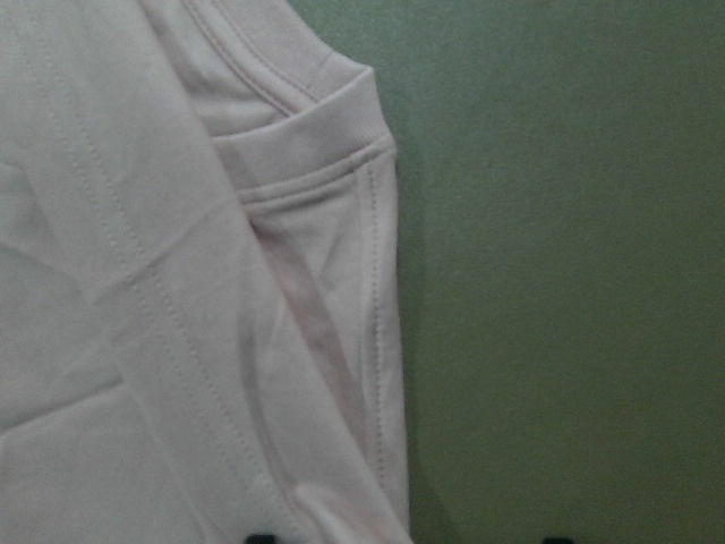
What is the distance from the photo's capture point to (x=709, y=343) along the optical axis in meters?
0.144

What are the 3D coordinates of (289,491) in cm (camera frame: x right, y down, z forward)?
(-1.9, 5.5, 13.1)

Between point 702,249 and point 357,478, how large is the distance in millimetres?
113

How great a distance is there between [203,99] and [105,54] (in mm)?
28

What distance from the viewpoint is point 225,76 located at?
148 mm

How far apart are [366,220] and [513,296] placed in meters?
0.046

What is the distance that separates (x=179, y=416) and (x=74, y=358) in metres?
0.034

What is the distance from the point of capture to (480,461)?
0.464ft

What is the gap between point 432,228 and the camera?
147 millimetres

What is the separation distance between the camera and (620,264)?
0.478 ft

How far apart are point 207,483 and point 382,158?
9.7 cm

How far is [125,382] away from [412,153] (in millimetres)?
100

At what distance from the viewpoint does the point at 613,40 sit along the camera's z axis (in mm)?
151

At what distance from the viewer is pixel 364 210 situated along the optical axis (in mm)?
145

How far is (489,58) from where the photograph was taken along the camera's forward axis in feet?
0.494

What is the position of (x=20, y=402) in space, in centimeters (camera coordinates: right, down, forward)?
(-9.2, 3.6, 14.0)

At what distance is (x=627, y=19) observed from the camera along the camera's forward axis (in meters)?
0.151

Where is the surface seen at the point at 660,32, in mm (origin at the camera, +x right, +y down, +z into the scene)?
(86, -69, 151)
